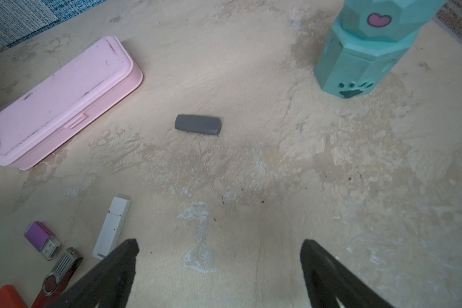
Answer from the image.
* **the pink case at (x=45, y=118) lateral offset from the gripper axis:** left by 9 inches
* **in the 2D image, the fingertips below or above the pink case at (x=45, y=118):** below
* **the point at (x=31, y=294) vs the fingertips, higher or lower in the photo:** lower
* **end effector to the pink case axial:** 6 inches
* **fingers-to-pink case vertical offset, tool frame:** up by 1 inch
